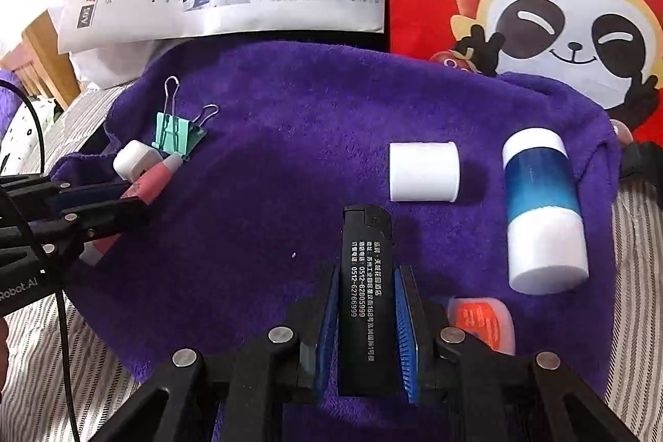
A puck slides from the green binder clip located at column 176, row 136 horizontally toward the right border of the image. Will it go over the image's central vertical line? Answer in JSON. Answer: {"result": "yes"}
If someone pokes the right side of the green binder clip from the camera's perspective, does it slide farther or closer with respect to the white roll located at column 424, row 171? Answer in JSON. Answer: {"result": "farther"}
